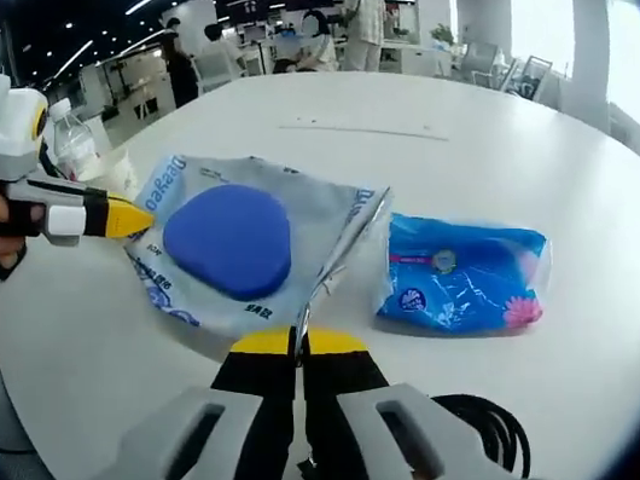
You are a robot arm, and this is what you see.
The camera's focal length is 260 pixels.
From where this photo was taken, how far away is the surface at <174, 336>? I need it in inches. It's 6.0 in away.
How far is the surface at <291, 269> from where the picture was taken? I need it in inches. The surface at <291, 269> sits about 5.8 in away.
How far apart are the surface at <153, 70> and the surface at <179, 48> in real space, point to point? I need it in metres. It's about 2.063 m.
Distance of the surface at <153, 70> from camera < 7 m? yes
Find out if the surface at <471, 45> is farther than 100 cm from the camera yes
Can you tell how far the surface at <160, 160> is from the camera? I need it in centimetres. It's about 37.1 cm away.
